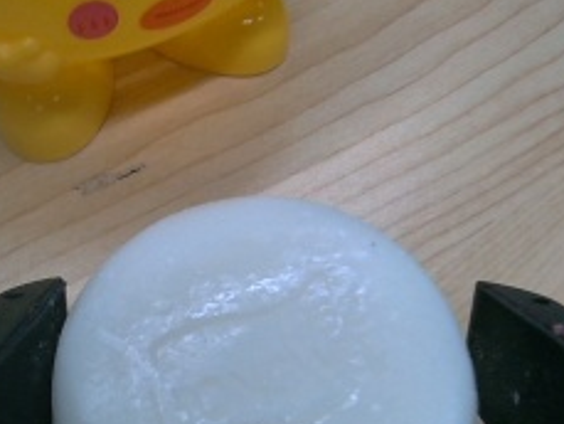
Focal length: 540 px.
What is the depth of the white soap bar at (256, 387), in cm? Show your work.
Real size ≈ 5.9 cm
Endpoints: (55, 387), (471, 387)
Size in the image = 471 − 55 = 416 px
Depth = focal length × real size ÷ size in the image = 540 × 5.9 ÷ 416 = 7.7 cm
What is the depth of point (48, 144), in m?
0.135
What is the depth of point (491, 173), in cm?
13.6
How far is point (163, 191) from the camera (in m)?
0.136
